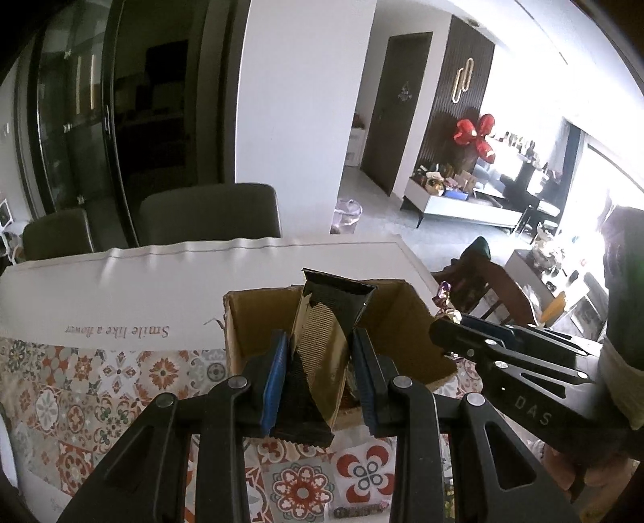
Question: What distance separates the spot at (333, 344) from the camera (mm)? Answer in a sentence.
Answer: The z-distance from the camera to the spot at (333, 344) is 110 millimeters.

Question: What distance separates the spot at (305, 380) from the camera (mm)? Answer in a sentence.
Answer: The z-distance from the camera to the spot at (305, 380) is 104 millimeters.

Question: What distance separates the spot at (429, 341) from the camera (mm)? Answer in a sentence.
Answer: The z-distance from the camera to the spot at (429, 341) is 273 millimeters.

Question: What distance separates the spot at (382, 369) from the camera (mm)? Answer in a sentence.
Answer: The z-distance from the camera to the spot at (382, 369) is 88 millimeters.

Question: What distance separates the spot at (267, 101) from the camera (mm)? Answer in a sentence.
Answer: The z-distance from the camera to the spot at (267, 101) is 931 millimeters.

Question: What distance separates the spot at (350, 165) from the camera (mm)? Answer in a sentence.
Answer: The z-distance from the camera to the spot at (350, 165) is 3300 millimeters.

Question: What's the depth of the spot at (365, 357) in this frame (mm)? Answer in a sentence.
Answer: The depth at the spot at (365, 357) is 94 millimeters.

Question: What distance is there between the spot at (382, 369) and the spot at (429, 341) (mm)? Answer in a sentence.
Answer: distance from the spot at (382, 369) to the spot at (429, 341) is roughly 219 millimeters

